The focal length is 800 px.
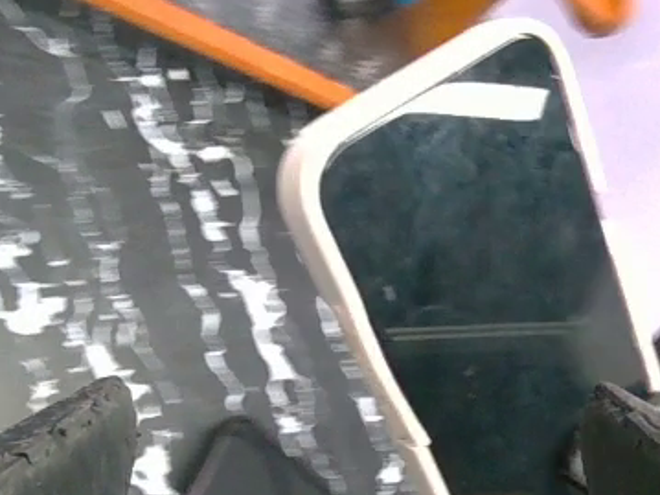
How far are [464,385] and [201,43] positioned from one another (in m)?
0.314

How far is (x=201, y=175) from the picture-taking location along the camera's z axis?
432 millimetres

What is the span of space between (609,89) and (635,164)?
0.076 meters

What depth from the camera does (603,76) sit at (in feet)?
2.451

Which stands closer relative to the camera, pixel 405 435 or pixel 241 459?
pixel 405 435

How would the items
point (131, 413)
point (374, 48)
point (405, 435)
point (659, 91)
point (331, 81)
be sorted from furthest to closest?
point (659, 91)
point (374, 48)
point (331, 81)
point (405, 435)
point (131, 413)

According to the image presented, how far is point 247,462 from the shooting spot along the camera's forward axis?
37.1 cm

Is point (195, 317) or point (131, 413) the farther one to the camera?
point (195, 317)

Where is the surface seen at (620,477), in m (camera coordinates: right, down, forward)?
(0.046, 0.036, 0.120)

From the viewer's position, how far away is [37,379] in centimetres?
32.5

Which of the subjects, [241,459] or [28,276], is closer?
[28,276]

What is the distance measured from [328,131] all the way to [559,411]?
0.308ft

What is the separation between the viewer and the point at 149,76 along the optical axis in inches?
17.03

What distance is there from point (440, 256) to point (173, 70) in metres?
0.316

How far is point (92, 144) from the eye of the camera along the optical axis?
389 mm

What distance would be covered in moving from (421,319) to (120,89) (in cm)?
29.3

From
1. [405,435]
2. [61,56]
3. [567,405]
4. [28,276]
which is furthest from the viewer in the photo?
[61,56]

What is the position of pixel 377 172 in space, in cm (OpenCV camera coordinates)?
(1.0, -1.4, 15.6)

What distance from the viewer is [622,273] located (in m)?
0.196

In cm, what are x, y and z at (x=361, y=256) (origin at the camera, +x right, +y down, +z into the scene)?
(0.6, 0.2, 15.7)

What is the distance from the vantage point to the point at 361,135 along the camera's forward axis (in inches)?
6.04

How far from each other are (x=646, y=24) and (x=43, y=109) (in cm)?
56.0

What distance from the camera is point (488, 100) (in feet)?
0.549
